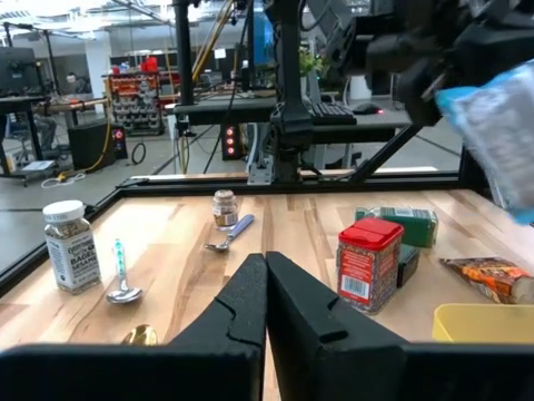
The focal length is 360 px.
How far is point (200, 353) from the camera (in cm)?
3.5
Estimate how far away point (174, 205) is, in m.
0.730
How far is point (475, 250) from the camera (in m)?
0.484
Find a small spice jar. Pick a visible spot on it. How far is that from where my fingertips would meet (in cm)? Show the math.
Where the fingertips would meet: pixel (263, 267), depth ≈ 11.0 cm
Small spice jar: pixel (67, 230), depth ≈ 42.5 cm
Ahead = object depth - fingertip depth = 42.5 - 11.0 = 31.5 cm
Right of the fingertips ≈ -20.3 cm
Down from the fingertips ≈ 1.2 cm
Straight-line distance = sqrt(ahead^2 + right^2 + down^2) = sqrt(31.5^2 + (-20.3)^2 + 1.2^2) = 37.5 cm
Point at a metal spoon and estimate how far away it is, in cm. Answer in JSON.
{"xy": [247, 218], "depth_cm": 62.1}
